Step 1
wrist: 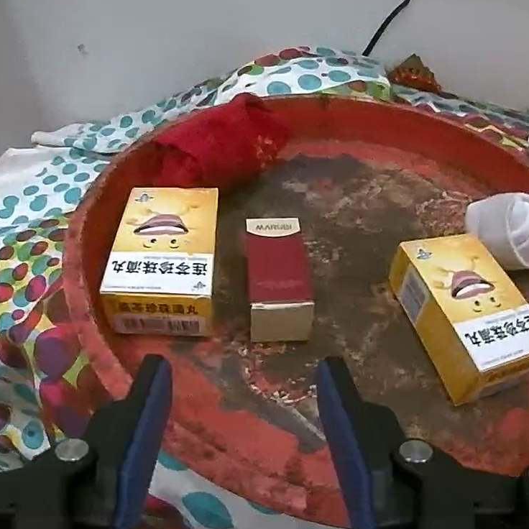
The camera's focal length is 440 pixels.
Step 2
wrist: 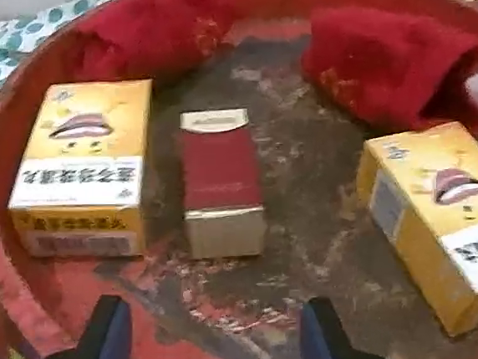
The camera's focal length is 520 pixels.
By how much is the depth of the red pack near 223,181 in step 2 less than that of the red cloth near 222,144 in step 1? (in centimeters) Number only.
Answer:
6.5
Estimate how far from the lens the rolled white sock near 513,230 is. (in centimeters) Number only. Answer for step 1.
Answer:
22.2
